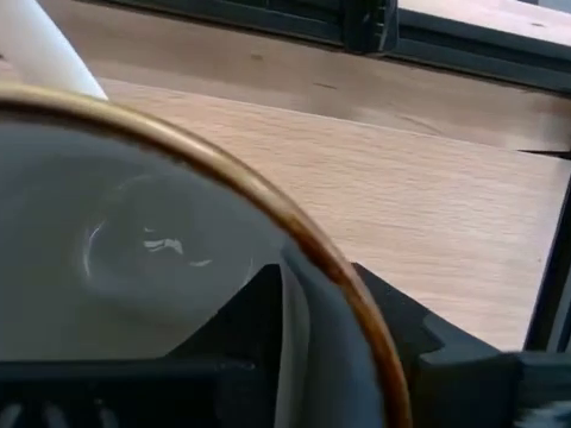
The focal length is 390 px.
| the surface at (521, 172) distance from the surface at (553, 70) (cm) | 6.4 |
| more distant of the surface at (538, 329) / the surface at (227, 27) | surface at (538, 329) |
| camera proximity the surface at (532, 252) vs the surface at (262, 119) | surface at (262, 119) |
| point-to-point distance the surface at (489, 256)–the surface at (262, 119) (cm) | 12.1 |
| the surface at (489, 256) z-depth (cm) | 17.9 |
